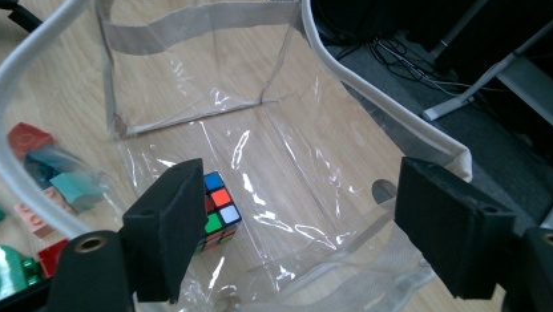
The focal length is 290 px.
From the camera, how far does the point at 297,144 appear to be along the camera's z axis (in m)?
0.408

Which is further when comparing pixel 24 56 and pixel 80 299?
pixel 24 56

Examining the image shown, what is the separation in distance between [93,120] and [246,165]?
18.8 cm

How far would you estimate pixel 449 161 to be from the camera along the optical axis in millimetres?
175

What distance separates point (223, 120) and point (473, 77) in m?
2.002

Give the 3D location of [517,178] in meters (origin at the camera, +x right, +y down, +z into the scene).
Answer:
(1.299, 0.122, 1.548)

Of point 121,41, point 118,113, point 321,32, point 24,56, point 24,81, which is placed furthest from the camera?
point 321,32

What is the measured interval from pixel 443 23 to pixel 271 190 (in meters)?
2.041

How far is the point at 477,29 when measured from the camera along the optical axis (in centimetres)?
163.9

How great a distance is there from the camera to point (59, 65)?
1.192 ft

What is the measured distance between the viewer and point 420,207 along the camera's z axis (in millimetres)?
84

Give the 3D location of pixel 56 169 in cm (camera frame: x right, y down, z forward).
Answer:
(-20.7, 1.2, 26.9)

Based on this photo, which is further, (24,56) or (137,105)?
(137,105)

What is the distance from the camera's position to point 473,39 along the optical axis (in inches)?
66.36

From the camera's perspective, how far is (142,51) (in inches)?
8.26

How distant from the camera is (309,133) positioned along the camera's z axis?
42.5 centimetres

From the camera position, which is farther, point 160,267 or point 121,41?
point 121,41

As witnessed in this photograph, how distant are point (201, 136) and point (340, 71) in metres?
0.229

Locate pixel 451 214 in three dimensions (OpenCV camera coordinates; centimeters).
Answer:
(4.3, 1.4, 7.1)

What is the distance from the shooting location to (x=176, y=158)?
34.2 centimetres

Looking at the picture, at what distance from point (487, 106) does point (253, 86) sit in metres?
1.948

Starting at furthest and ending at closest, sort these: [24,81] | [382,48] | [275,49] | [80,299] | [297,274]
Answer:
[382,48] > [275,49] > [24,81] > [297,274] > [80,299]
